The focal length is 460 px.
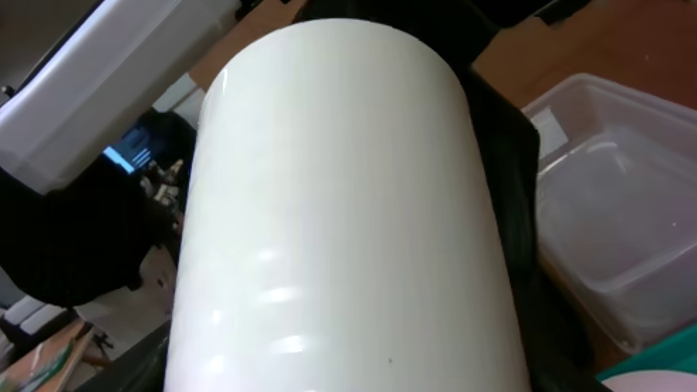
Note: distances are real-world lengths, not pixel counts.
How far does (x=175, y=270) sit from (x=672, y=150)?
0.540m

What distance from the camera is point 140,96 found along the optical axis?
10.08 inches

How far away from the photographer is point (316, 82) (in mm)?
85

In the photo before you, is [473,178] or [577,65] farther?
[577,65]

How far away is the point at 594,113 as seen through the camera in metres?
0.617

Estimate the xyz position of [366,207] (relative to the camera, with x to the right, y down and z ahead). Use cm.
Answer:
(0.3, 0.2, 7.2)

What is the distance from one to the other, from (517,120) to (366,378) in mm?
142

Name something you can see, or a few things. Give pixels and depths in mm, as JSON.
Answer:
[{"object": "cluttered desk", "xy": [37, 358], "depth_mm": 1527}]

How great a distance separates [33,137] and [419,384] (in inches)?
11.16

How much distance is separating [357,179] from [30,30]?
407.2cm

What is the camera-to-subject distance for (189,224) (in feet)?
0.288

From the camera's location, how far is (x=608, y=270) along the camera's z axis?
19.16 inches

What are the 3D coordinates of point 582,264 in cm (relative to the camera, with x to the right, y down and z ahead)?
(26.0, 7.6, 51.4)

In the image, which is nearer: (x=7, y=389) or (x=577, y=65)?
(x=577, y=65)

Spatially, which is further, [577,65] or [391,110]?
[577,65]

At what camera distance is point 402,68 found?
0.297 ft

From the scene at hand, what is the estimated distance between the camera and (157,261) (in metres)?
0.348

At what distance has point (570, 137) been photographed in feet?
2.088
